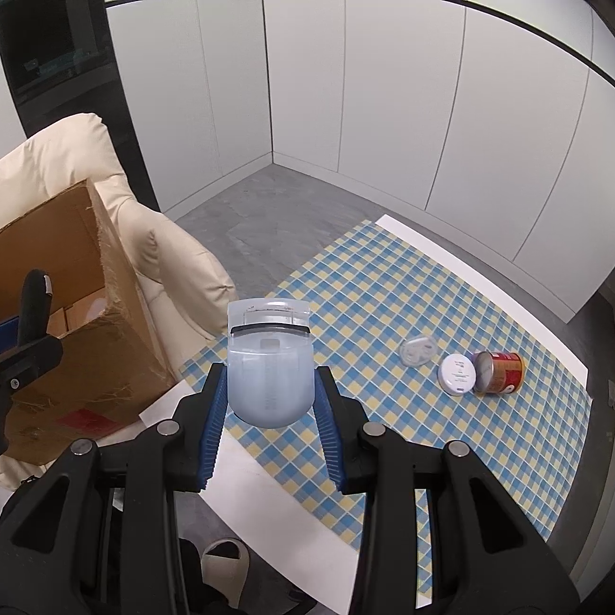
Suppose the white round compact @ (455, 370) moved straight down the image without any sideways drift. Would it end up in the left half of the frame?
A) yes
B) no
B) no

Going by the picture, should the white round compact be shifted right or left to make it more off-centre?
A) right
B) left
A) right

